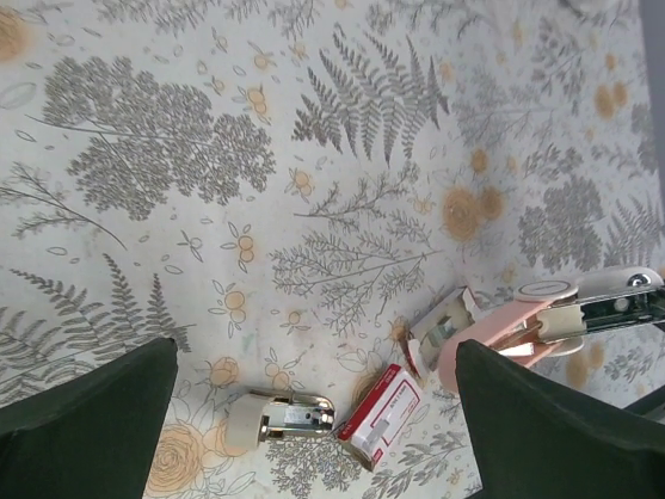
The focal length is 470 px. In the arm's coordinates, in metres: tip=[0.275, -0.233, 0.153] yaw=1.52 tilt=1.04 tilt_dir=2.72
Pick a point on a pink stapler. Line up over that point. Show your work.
Pink stapler: at (549, 315)
Spot straight below the gripper: (187, 335)
Offset right in the picture ≈ 0.101 m
Offset up in the picture ≈ 0.011 m
Picture right, in the arm's axes = (cos(yaw), sin(yaw)) = (cos(1.52), sin(1.52)) = (0.051, 0.999)
Picture up, in the arm's axes = (-sin(yaw), cos(yaw)) = (-0.999, 0.051)
Move = offset right × picture right + offset up × picture up = 0.101 × (0.051, 0.999) + 0.011 × (-0.999, 0.051) = (-0.006, 0.101) m
Target = tip + move = (0.275, -0.233) + (-0.006, 0.101) = (0.269, -0.132) m
Length of the move = √((-0.006)² + 0.101²) = 0.101 m
Lined up to begin with (within 0.02 m)? 0.101 ≥ 0.02, so no
